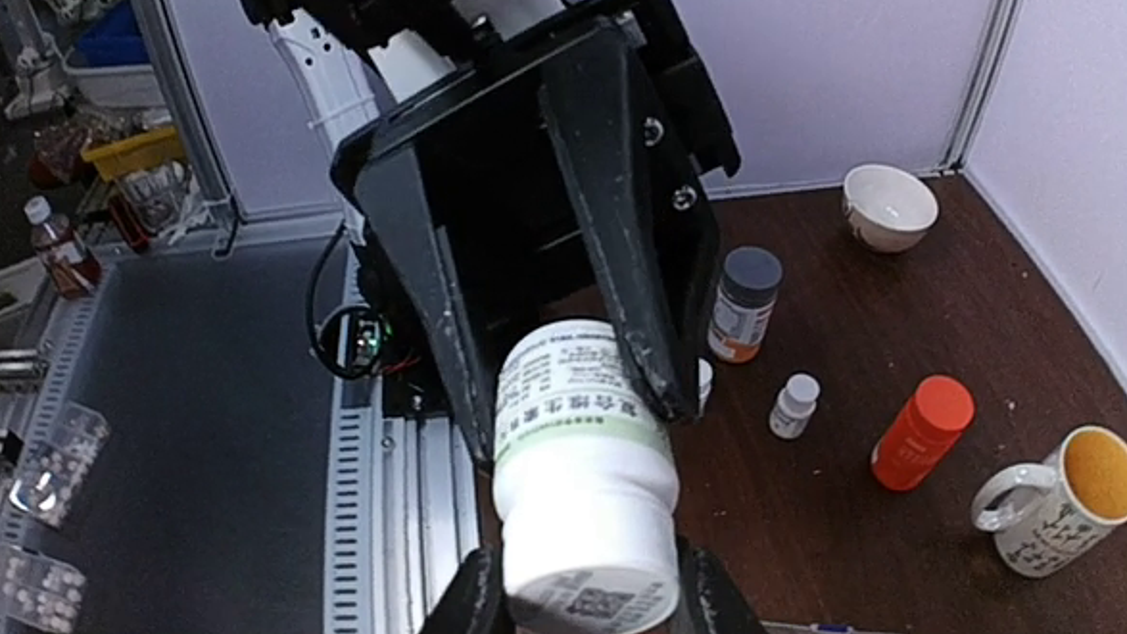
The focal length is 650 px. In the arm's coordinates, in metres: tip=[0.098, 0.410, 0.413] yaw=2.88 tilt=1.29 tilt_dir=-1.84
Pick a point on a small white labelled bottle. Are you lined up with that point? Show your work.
Small white labelled bottle: pixel (584, 477)
Where the gripper would land, going straight down: (590, 576)
Offset right in the image ≈ -0.001 m
Offset up in the image ≈ 0.008 m
Image right, in the arm's axes = (cos(yaw), sin(yaw)) = (cos(2.88), sin(2.88)) = (-0.966, 0.259)
Image up, in the arm's axes = (-sin(yaw), cos(yaw)) = (-0.259, -0.966)
Move = offset right * image right + offset up * image up = -0.001 * (-0.966, 0.259) + 0.008 * (-0.259, -0.966) = (-0.001, -0.008) m
Goal = tip + move = (0.098, 0.410) + (-0.001, -0.008) = (0.097, 0.402) m
Length of the move = sqrt((-0.001)^2 + (-0.008)^2) = 0.008 m
Lined up (within 0.02 m)? 0.008 < 0.02, so yes
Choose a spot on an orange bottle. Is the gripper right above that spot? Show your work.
Orange bottle: pixel (939, 414)
Where the gripper would land, going straight down: (590, 576)
Offset right in the image ≈ 0.278 m
Offset up in the image ≈ 0.203 m
Image right, in the arm's axes = (cos(yaw), sin(yaw)) = (cos(2.88), sin(2.88)) = (-0.966, 0.259)
Image up, in the arm's axes = (-sin(yaw), cos(yaw)) = (-0.259, -0.966)
Move = offset right * image right + offset up * image up = 0.278 * (-0.966, 0.259) + 0.203 * (-0.259, -0.966) = (-0.321, -0.124) m
Goal = tip + move = (0.098, 0.410) + (-0.321, -0.124) = (-0.223, 0.286) m
Length of the move = sqrt((-0.321)^2 + (-0.124)^2) = 0.344 m
Lined up (within 0.02 m)? 0.344 >= 0.02, so no
